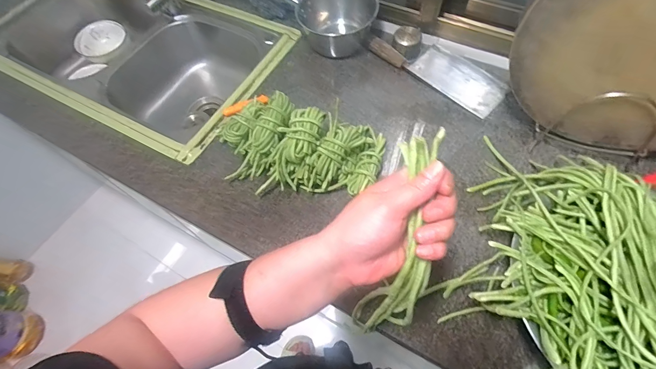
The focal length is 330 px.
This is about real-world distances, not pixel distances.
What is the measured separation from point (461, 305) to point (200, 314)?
381 mm

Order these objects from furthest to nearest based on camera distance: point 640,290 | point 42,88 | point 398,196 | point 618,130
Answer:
point 42,88 > point 618,130 > point 640,290 > point 398,196

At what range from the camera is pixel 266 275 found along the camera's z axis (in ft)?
0.933

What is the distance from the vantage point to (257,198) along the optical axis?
1.947ft

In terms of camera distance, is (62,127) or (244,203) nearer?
(244,203)

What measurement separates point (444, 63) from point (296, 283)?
634 mm

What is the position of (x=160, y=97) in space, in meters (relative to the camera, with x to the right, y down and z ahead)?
(-0.461, -0.240, 0.903)

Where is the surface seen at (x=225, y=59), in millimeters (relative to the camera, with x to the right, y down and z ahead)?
(-310, -379, 998)

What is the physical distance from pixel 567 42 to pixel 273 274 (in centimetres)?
50.7

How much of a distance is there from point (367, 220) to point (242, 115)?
1.473ft

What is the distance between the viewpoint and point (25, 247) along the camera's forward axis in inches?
45.23

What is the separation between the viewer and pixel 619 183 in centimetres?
45.2

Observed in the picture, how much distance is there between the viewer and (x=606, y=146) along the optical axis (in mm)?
575

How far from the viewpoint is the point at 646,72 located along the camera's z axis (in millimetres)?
457

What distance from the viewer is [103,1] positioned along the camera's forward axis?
3.862ft

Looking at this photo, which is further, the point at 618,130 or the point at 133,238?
the point at 133,238

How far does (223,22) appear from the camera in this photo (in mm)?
913

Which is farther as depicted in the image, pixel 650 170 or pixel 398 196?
pixel 650 170

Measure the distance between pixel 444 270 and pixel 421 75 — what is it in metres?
0.419

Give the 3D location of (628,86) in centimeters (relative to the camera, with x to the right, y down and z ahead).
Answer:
(43.9, -14.3, 48.1)

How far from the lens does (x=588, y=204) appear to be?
1.538 ft

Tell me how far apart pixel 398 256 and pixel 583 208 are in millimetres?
361

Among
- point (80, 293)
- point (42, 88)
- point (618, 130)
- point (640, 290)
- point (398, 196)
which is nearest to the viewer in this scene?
point (398, 196)
